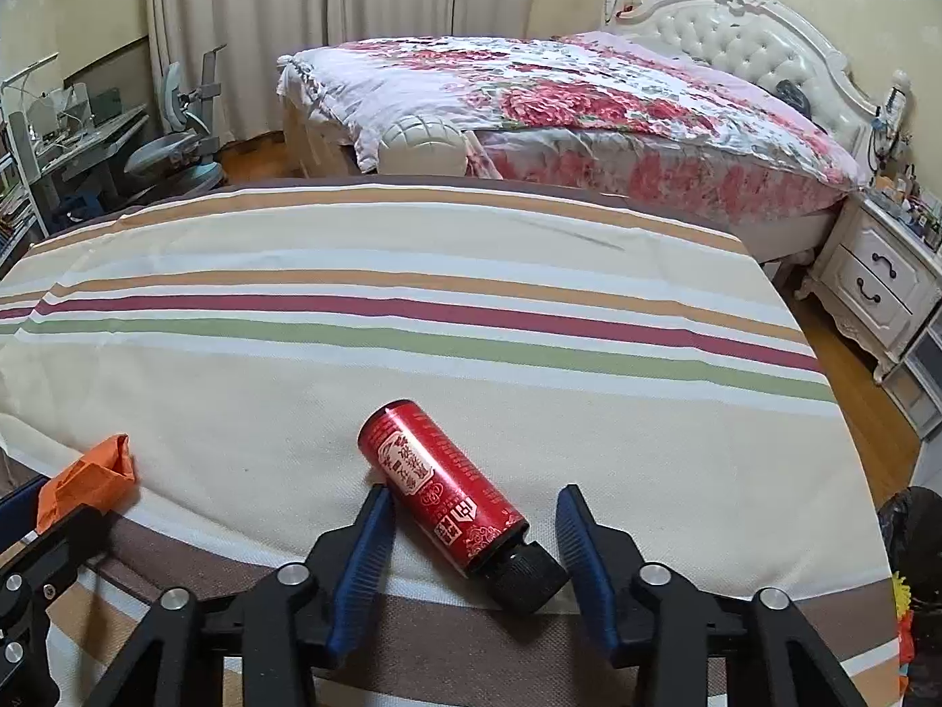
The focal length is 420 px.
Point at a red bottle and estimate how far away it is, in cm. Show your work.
Pixel: (450, 498)
Edges: (429, 536), (488, 480)
Span in the image = √((488 − 429)² + (536 − 480)²) = 81 px
Real span ≈ 2.2 cm
Distance from the camera = focal length × real span ÷ span in the image = 420 × 2.2 ÷ 81 = 11.4 cm
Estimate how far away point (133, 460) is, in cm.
12.4
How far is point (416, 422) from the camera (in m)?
0.121
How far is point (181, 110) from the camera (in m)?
1.200
